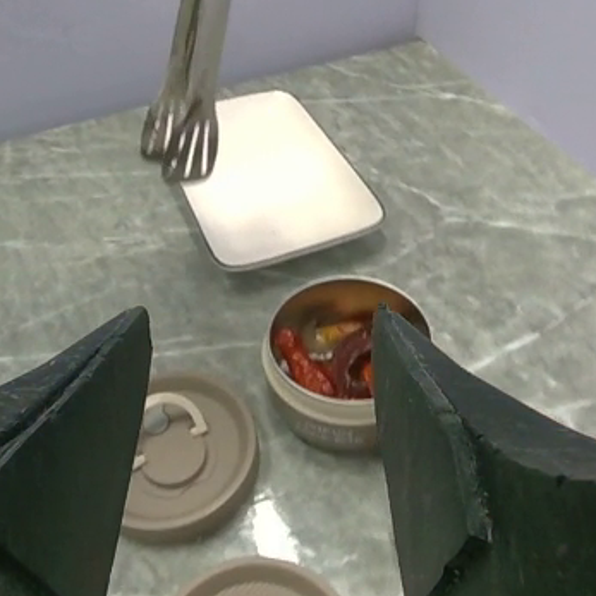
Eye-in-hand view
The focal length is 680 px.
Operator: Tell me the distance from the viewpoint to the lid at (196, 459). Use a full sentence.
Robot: As far as I can tell, the lid at (196, 459) is 42.7 cm from the camera.
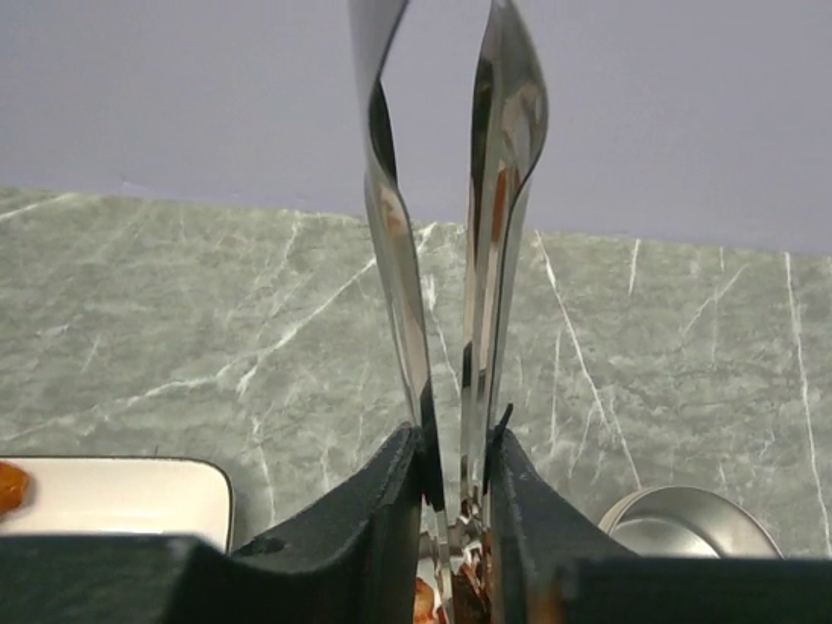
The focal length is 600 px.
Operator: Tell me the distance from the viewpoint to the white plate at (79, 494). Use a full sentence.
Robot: As far as I can tell, the white plate at (79, 494) is 30.6 cm from the camera.
